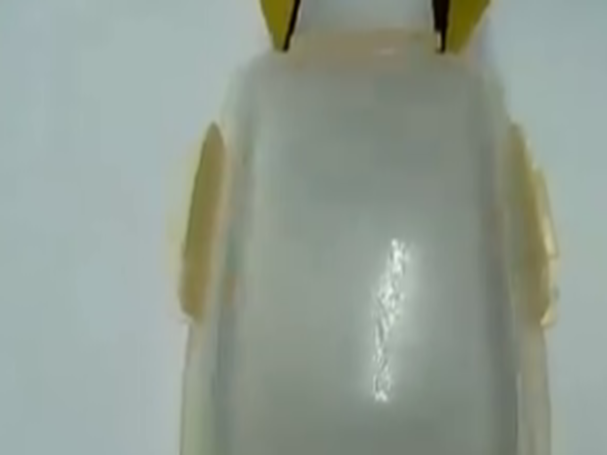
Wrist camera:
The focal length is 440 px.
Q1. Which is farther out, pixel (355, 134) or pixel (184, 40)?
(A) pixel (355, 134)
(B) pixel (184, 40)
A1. (B)

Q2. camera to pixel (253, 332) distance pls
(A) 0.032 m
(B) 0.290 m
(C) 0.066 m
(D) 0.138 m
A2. (D)

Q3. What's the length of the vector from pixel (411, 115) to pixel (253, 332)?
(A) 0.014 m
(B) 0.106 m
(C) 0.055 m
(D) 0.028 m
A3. (B)

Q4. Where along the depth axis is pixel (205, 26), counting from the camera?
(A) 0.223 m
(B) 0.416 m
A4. (A)

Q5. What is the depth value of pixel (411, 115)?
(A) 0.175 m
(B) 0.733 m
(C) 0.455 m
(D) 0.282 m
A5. (A)

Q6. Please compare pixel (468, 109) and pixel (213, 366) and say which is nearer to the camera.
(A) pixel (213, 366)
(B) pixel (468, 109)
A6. (A)

